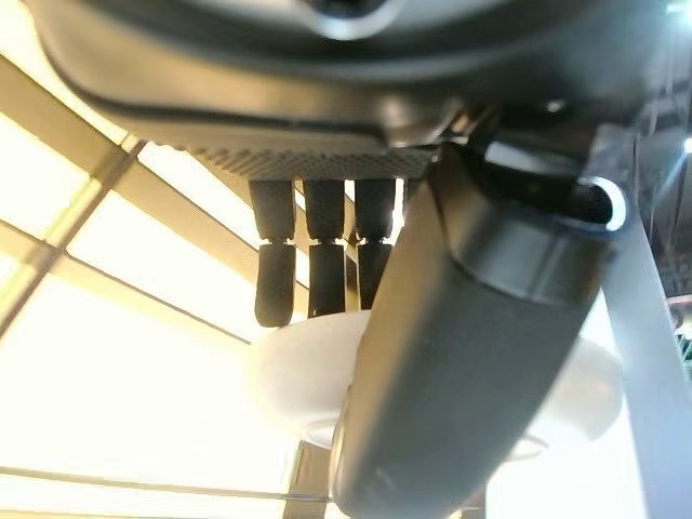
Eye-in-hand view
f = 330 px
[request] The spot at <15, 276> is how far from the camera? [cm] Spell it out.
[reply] forty-one centimetres
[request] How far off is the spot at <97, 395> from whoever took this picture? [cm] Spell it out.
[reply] forty-nine centimetres
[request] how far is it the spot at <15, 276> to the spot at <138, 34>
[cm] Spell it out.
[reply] fifty-four centimetres
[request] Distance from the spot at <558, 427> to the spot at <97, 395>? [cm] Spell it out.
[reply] sixty-one centimetres
